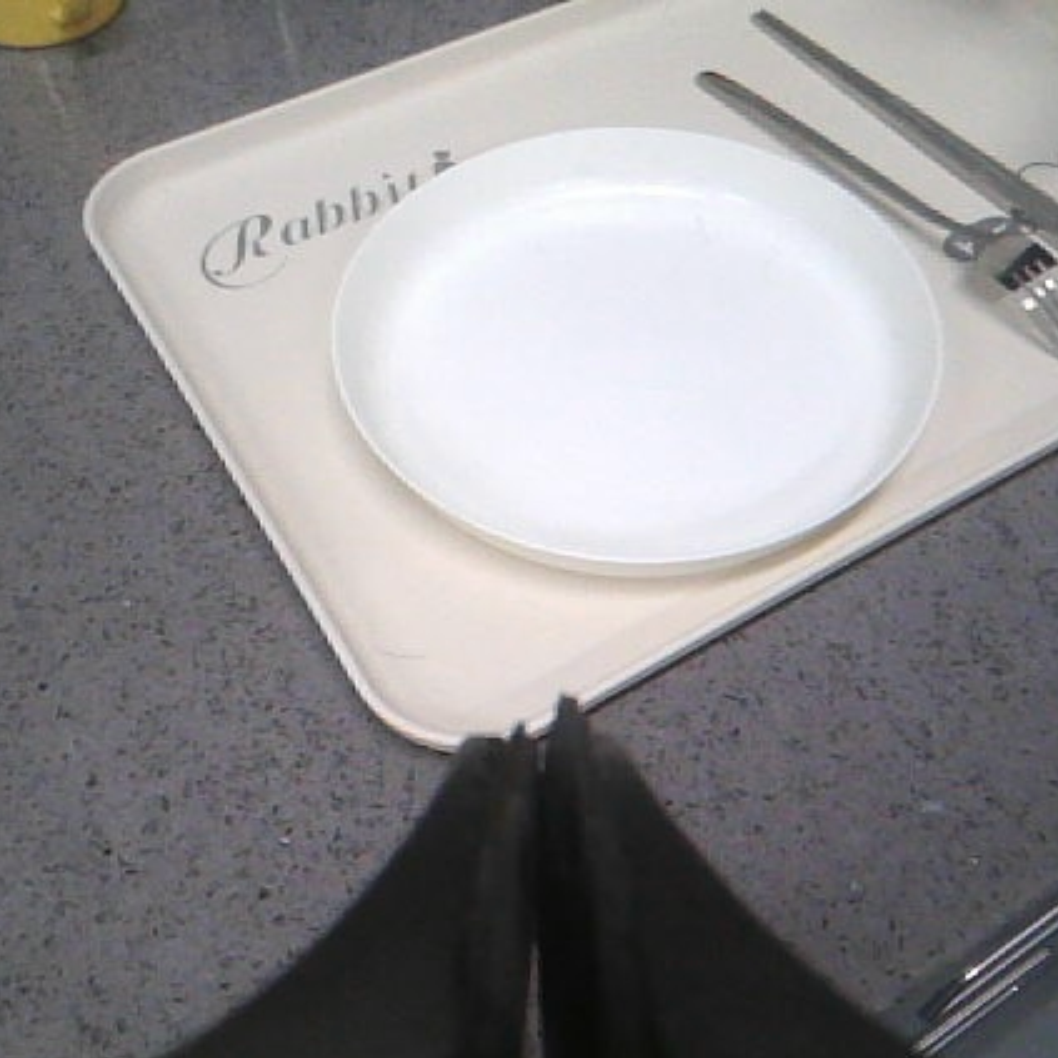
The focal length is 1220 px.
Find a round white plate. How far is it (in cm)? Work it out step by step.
Pixel: (631, 348)
Edge pixels: (333, 350), (939, 350)
Size in pixels = 939 - 333 = 606 px
True size ≈ 18.2 cm
Distance = focal length · true size / size in pixels = 1220 · 18.2 / 606 = 36.6 cm
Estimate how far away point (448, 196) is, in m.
0.411
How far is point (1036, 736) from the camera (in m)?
0.313
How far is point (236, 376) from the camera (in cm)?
38.7
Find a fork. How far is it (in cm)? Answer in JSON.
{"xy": [1021, 268], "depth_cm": 39.1}
